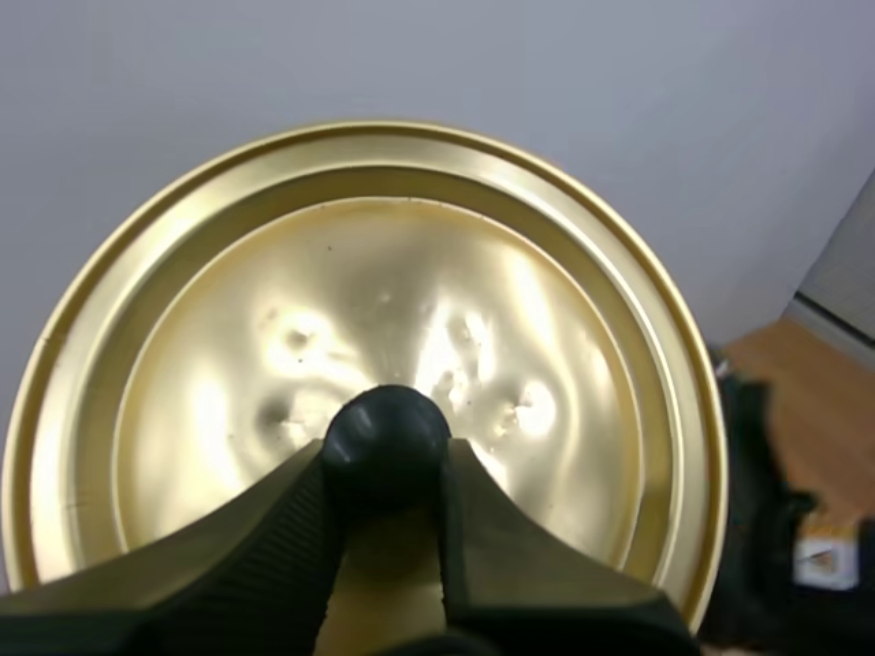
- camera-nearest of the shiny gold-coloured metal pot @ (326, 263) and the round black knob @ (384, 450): the round black knob
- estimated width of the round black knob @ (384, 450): 2.7 centimetres
